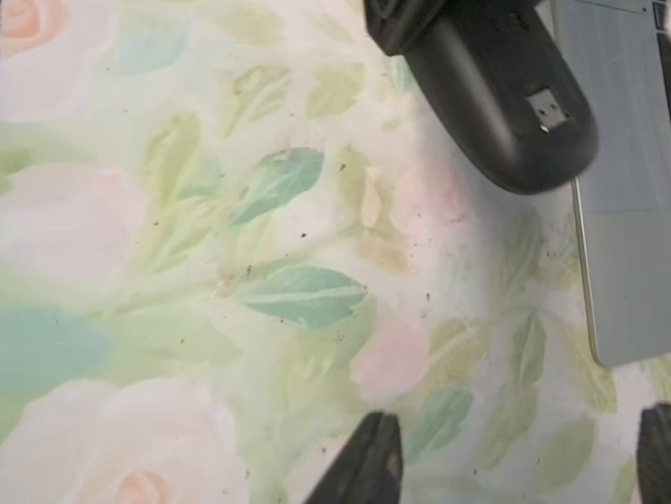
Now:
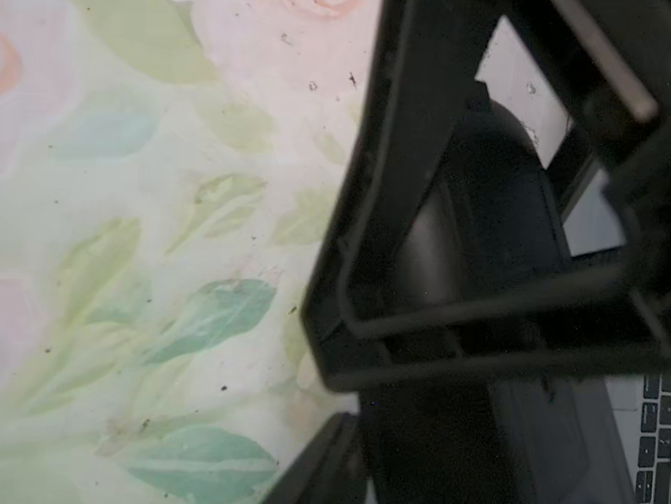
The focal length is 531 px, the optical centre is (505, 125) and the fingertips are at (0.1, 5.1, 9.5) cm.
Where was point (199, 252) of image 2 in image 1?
[250, 133]
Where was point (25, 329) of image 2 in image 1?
[134, 209]
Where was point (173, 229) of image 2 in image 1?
[224, 118]
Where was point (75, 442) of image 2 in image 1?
[199, 288]
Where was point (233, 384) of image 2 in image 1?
[310, 231]
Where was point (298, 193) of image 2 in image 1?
[319, 72]
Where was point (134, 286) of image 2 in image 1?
[207, 166]
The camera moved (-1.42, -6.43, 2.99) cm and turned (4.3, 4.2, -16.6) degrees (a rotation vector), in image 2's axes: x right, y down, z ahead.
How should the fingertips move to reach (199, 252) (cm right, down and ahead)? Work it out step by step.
Same point in image 1: (250, 133)
Lens distortion: small
With the camera's turn undone = (250, 133) rotated by (-4.3, -4.2, 16.6) degrees = (204, 92)
Shift in y = 92 - 252 = -160 px
Pixels from centre = 92 - 125 = -33 px
Depth = (focal length × move down - pixels from centre × move ahead) / shift = (531 × (-6.43) - (-33) × 2.99) / (-160) = (-3414.33 - (-98.67)) / (-160) = -3315.66 / (-160) = 20.7 cm
Right of the camera ≈ -12.0 cm
Down from the camera ≈ 4.6 cm
Offset = (right, down, depth) - fingertips = (-12.0, 4.6, 20.7) - (0.1, 5.1, 9.5) = (-12.1, -0.5, 11.2) cm
Would the fingertips close on that exact spot? no
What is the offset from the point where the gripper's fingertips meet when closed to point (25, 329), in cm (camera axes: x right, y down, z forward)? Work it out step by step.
Same point in image 1: (134, 209)
Lens distortion: small
With the camera's turn undone = (134, 209) rotated by (-4.3, -4.2, 16.6) degrees = (55, 133)
Shift in y = 133 - 329 = -196 px
Pixels from centre = 133 - 125 = 8 px
Depth = (focal length × move down - pixels from centre × move ahead) / shift = (531 × (-6.43) - 8 × 2.99) / (-196) = (-3414.33 - 23.92) / (-196) = -3438.25 / (-196) = 17.5 cm
Right of the camera ≈ -15.9 cm
Down from the camera ≈ 6.3 cm
Offset = (right, down, depth) - fingertips = (-15.9, 6.3, 17.5) - (0.1, 5.1, 9.5) = (-16.0, 1.2, 8.0) cm
Would the fingertips close on that exact spot? no
